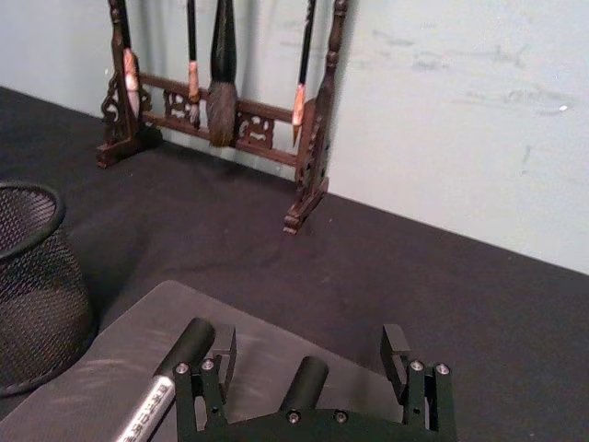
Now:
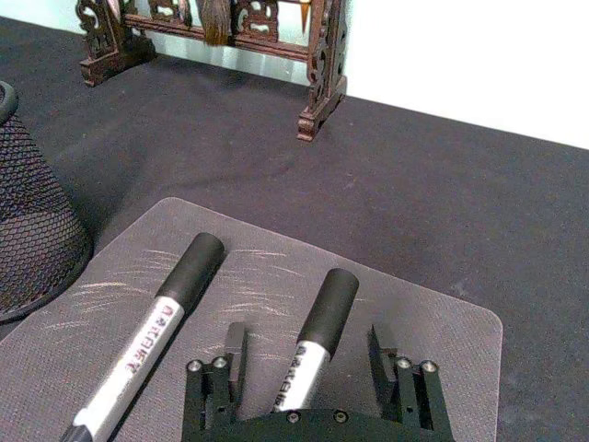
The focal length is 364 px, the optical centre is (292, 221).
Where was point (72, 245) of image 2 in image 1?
[81, 323]
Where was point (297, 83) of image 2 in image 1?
[285, 178]
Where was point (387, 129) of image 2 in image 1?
[361, 227]
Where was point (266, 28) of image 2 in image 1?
[262, 137]
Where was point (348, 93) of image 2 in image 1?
[329, 191]
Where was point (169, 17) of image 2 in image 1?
[180, 118]
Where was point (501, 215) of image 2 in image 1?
[452, 312]
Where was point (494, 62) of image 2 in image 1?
[448, 180]
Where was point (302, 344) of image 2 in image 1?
hidden
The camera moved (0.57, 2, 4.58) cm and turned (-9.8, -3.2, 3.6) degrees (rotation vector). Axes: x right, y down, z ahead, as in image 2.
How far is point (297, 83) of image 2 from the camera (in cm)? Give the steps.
Match in image 1: (285, 178)
Lens distortion: small
Without the rotation = (285, 178) rotated by (9.8, 3.2, -3.6) degrees = (301, 113)
Parallax in y = 113 − 83 = 30 px
Pixels from centre = 113 − 221 = -108 px
Depth = (focal length × move down − pixels from centre × move ahead) ÷ parallax = (364 × 2 − (-108) × 4.58) ÷ 30 = (728 − (-494.64)) ÷ 30 = 1222.64 ÷ 30 = 40.8 cm
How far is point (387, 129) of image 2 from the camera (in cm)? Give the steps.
Match in image 1: (361, 227)
Lens distortion: small
Without the rotation = (361, 227) rotated by (9.8, 3.2, -3.6) degrees = (382, 159)
Parallax in y = 159 − 129 = 30 px
Pixels from centre = 159 − 221 = -62 px
Depth = (focal length × move down − pixels from centre × move ahead) ÷ parallax = (364 × 2 − (-62) × 4.58) ÷ 30 = (728 − (-283.96)) ÷ 30 = 1011.96 ÷ 30 = 33.7 cm
